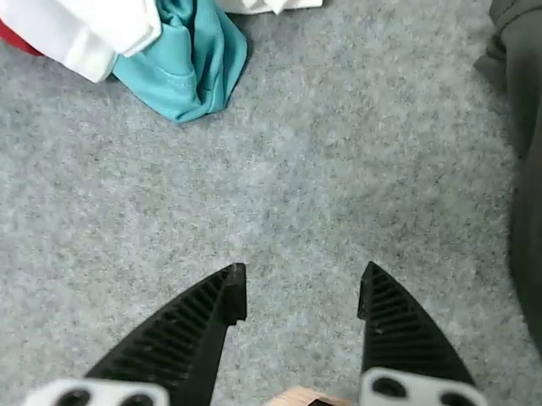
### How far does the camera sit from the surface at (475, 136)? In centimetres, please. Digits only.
18.2

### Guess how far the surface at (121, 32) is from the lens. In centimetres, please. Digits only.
15.9

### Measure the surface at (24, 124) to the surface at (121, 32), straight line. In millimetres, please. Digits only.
91

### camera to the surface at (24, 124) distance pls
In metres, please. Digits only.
0.209

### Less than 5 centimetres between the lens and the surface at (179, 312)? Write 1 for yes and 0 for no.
0

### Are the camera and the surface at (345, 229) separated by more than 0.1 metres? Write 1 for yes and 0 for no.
1

